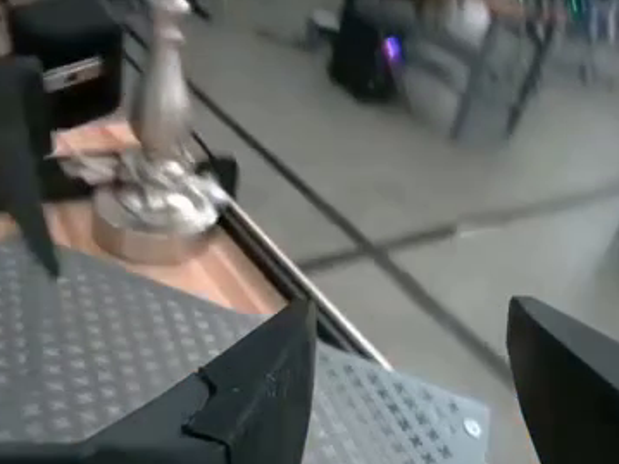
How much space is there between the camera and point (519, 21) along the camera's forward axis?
324.9 cm

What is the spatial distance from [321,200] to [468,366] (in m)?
1.009

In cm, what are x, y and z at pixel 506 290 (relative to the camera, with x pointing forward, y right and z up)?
(215.3, 78.2, -23.2)

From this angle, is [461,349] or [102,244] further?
[461,349]

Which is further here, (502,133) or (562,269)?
(502,133)

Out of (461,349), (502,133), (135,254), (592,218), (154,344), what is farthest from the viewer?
(502,133)

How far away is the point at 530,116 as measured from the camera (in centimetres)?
397.0

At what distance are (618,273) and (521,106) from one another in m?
1.453

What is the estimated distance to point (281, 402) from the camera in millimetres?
78

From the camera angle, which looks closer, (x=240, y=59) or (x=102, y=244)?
(x=102, y=244)

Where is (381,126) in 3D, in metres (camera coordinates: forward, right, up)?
(3.269, 0.432, 0.618)

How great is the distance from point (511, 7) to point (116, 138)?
288.0 centimetres

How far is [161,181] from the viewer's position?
59.0cm

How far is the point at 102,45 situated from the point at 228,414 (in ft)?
0.706

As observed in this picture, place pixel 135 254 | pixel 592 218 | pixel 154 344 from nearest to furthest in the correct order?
pixel 154 344 → pixel 135 254 → pixel 592 218

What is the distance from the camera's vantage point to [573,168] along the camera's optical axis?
3.327m

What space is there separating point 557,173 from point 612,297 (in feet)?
3.805

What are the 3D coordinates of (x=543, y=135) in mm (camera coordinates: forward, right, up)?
(3686, 1609, 664)

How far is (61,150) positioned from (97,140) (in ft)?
0.174

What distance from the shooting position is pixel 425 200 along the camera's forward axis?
2631 mm

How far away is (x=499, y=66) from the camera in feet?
11.103

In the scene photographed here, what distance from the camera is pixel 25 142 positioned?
0.221m

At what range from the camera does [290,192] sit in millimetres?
2483
